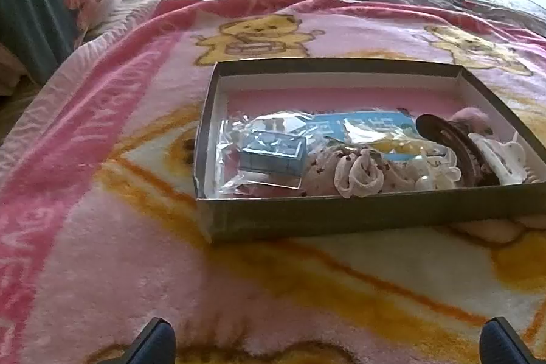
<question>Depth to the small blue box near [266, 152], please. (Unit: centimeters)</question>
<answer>Somewhere near 24.0 centimeters.</answer>
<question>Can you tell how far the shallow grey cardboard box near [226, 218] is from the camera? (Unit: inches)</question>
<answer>Approximately 9.1 inches.</answer>
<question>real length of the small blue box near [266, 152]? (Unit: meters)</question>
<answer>Looks like 0.044 meters.</answer>
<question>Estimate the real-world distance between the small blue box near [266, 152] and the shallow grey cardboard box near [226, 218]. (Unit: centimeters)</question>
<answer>Estimated: 5.0 centimeters.</answer>
